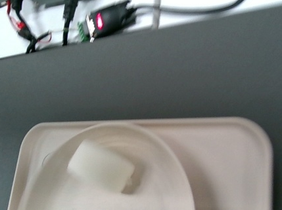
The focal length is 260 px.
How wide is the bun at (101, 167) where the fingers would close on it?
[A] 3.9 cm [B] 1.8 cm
[A]
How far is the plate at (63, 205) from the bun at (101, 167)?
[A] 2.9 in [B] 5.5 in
[A]
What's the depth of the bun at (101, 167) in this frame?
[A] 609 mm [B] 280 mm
[B]
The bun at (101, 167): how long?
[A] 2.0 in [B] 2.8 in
[B]
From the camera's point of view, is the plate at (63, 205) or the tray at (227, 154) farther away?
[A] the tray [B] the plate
[B]
